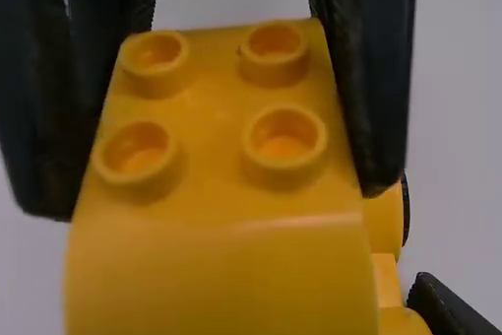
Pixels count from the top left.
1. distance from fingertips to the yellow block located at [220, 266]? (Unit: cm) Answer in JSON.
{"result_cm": 5.9}
